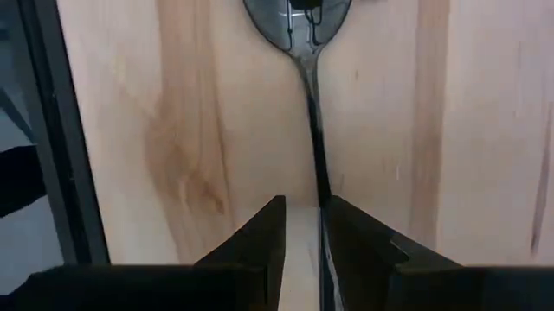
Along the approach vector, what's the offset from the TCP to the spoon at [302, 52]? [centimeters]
1.2 centimeters
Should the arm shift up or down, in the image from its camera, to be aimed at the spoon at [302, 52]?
up
